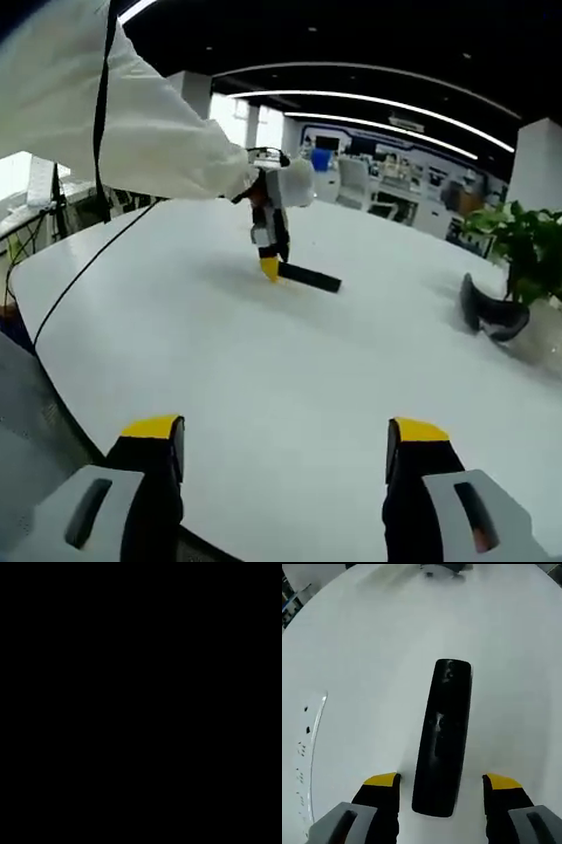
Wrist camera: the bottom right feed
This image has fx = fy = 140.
Measured across, the remote control at (443, 732) comes to four centimetres.
